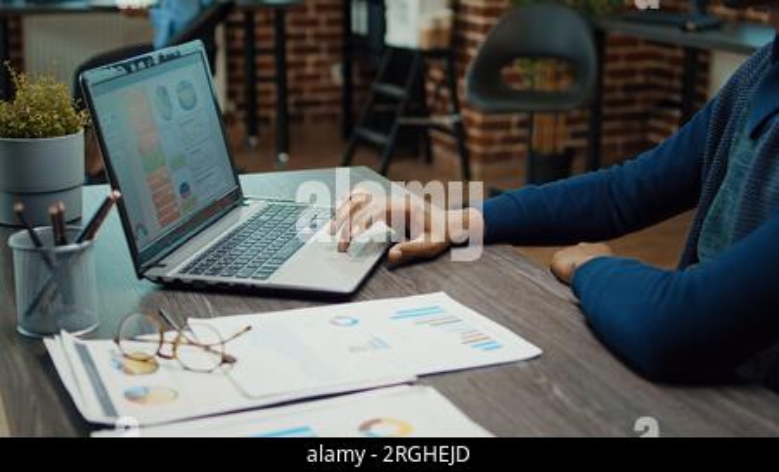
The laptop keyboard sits 216 centimetres from the camera.
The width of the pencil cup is 9 centimetres.
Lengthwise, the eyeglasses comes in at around 13 centimetres.
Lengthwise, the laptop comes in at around 41 centimetres.
